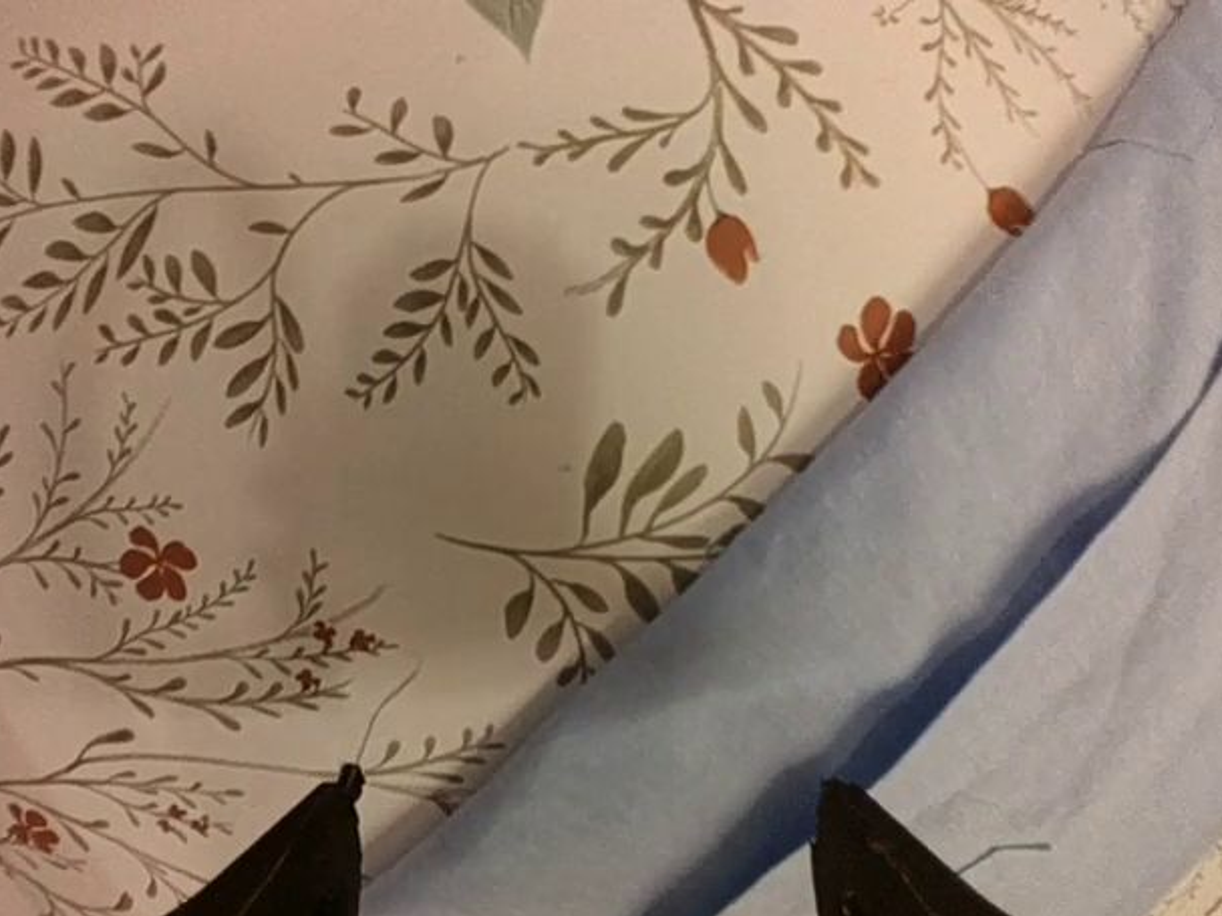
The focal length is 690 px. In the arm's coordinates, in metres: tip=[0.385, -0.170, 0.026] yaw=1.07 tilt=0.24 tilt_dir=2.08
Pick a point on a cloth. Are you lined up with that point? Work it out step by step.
Cloth: pixel (852, 613)
Where the gripper would land: (569, 730)
Gap right in the image ≈ 0.053 m
Gap up in the image ≈ 0.019 m
Image right, in the arm's axes = (cos(yaw), sin(yaw)) = (cos(1.07), sin(1.07)) = (0.480, 0.877)
Image up, in the arm's axes = (-sin(yaw), cos(yaw)) = (-0.877, 0.480)
Move = gap right × image right + gap up × image up = 0.053 × (0.480, 0.877) + 0.019 × (-0.877, 0.480) = (0.009, 0.056) m
Goal = tip + move = (0.385, -0.170) + (0.009, 0.056) = (0.394, -0.114) m
Length of the move = √(0.009² + 0.056²) = 0.057 m
Lined up (within 0.02 m)? 0.057 ≥ 0.02, so no
